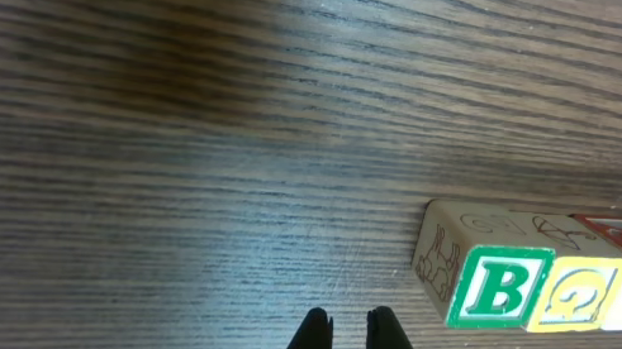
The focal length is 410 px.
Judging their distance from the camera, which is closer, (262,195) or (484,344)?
(262,195)

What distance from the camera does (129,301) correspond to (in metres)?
0.139

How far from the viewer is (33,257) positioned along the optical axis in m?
0.129

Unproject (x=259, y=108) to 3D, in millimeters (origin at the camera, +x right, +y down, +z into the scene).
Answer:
(-15, -19, 120)

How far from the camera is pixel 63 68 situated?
0.362ft

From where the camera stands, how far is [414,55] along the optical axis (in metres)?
0.119

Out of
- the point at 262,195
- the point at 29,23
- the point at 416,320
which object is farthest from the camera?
the point at 416,320

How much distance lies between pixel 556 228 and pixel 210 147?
118 mm

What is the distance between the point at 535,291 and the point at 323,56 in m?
0.096

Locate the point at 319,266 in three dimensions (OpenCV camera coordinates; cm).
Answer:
(0.3, 3.2, 14.3)

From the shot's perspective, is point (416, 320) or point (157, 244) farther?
point (416, 320)

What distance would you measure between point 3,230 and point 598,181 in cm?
19.8

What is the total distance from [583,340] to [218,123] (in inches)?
7.34

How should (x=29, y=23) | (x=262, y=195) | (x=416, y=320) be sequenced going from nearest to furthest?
(x=29, y=23) → (x=262, y=195) → (x=416, y=320)

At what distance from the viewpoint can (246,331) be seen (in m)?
0.150

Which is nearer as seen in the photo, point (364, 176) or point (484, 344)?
point (364, 176)

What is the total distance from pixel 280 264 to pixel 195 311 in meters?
0.034

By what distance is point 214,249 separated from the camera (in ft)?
0.445

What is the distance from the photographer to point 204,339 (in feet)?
0.488

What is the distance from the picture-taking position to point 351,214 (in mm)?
137

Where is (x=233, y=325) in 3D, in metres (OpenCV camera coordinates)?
(-0.027, 0.054, 0.148)

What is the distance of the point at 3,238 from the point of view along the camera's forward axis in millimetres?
126

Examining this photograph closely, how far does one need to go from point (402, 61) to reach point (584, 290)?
9.3 cm
